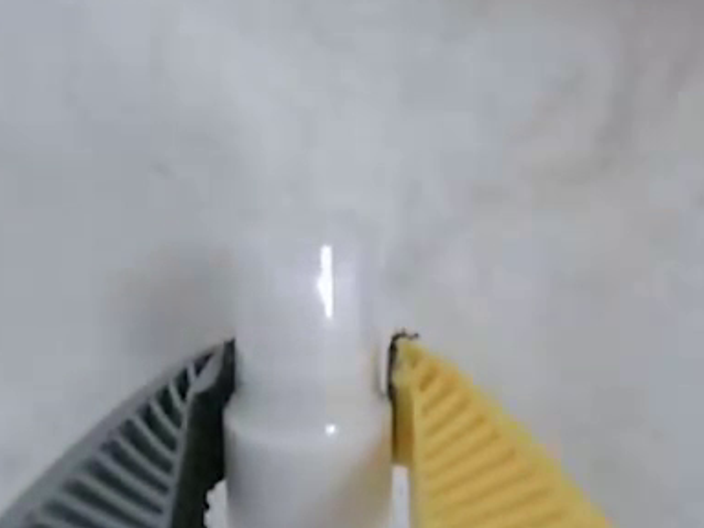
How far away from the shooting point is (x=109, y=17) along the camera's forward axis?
0.416 ft

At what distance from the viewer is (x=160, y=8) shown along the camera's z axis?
0.127 metres

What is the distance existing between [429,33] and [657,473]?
0.286 feet

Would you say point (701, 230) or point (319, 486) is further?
point (701, 230)

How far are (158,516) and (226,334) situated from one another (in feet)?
0.164

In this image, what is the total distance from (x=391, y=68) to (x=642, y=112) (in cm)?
4.2

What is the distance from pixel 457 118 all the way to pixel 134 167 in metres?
0.053

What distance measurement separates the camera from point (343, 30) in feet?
0.425

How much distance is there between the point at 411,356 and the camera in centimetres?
12.5

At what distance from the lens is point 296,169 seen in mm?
134

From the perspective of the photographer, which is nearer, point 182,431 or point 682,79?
point 182,431

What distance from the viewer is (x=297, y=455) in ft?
0.358

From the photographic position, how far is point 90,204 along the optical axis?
0.133 metres

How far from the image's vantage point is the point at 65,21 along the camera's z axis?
0.415ft

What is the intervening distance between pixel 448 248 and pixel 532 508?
0.053 m

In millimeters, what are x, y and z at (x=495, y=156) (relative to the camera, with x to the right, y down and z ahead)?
(24, -18, 136)

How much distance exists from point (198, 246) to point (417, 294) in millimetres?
37

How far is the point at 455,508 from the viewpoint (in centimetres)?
9.6

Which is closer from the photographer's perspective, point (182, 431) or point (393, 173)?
point (182, 431)

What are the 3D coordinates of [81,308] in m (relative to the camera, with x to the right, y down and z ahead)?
(-0.045, 0.007, 0.137)

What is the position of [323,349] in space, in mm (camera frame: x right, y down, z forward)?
(-4, 12, 113)
